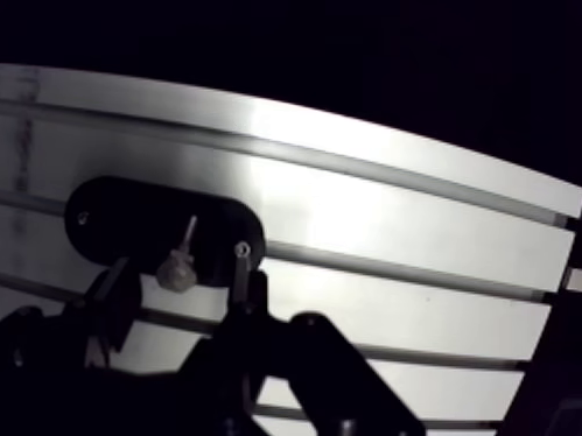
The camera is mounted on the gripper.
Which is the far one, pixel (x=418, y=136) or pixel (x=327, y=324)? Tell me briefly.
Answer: Of pixel (x=418, y=136) and pixel (x=327, y=324), the more distant from the viewpoint is pixel (x=418, y=136).
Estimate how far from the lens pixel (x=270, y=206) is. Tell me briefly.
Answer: In this image, the depth of pixel (x=270, y=206) is roughly 8.8 inches.
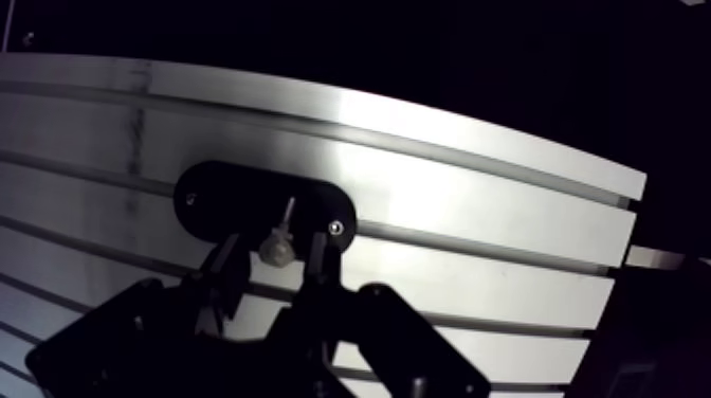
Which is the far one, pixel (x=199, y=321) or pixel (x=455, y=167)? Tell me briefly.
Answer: Of pixel (x=199, y=321) and pixel (x=455, y=167), the more distant from the viewpoint is pixel (x=455, y=167).
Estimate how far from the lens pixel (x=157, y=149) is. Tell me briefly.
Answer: In this image, the depth of pixel (x=157, y=149) is roughly 8.5 inches.
